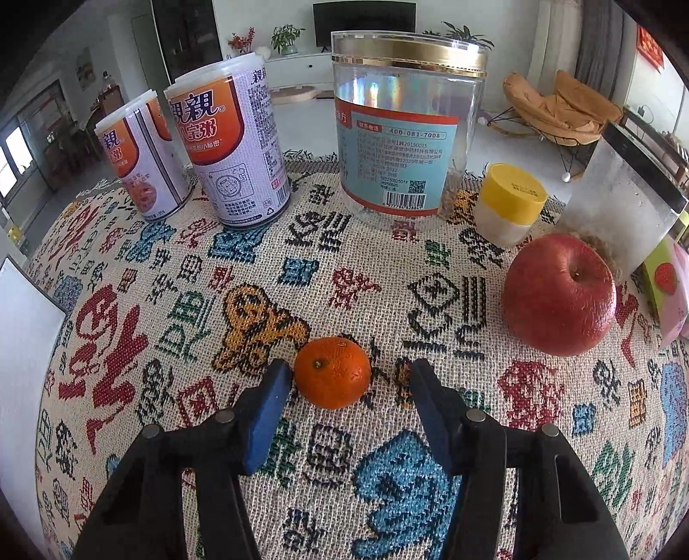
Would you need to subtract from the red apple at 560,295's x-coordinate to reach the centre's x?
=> yes
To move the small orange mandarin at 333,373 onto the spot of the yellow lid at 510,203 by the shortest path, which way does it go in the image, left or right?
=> right
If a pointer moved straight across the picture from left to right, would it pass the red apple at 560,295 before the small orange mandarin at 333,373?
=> no
